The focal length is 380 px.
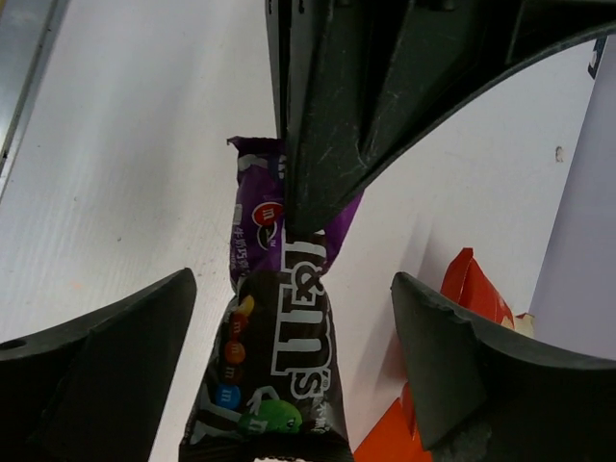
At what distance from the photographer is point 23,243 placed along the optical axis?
234 millimetres

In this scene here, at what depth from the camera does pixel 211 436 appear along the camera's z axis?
0.119m

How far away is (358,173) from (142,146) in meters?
0.200

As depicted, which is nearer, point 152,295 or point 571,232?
point 152,295

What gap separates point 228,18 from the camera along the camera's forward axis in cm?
28.4

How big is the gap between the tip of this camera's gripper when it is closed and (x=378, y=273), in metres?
0.279

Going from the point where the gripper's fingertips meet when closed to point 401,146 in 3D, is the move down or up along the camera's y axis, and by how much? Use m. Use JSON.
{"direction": "up", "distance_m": 0.045}

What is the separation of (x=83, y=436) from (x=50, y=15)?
25.5 cm

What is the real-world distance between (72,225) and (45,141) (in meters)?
0.055

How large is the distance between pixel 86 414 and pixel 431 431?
0.286 feet

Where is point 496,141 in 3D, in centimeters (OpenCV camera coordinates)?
(25.3, -12.9, 50.4)

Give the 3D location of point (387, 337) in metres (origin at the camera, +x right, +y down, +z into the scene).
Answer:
(0.092, 0.117, 0.438)

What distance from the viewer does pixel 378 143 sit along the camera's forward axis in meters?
0.114

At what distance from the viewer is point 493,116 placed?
0.492 m

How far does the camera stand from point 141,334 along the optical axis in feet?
0.342

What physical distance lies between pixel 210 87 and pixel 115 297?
6.72 inches

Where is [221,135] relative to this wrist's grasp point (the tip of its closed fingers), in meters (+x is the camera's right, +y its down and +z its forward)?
(-0.061, -0.096, 0.145)

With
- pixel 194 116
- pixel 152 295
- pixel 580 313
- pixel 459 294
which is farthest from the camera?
pixel 580 313

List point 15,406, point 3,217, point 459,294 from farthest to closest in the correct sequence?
point 459,294, point 3,217, point 15,406

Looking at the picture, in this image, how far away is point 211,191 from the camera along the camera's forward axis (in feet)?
0.972

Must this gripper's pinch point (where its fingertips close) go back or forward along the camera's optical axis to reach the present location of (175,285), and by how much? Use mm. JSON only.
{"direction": "back", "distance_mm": 19}

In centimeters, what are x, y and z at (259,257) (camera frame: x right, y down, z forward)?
(-1.7, 0.7, 13.0)

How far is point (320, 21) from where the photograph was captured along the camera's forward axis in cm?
8.6

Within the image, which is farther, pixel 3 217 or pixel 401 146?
pixel 3 217

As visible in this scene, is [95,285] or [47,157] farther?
[95,285]

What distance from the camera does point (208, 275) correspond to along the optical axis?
0.305 metres
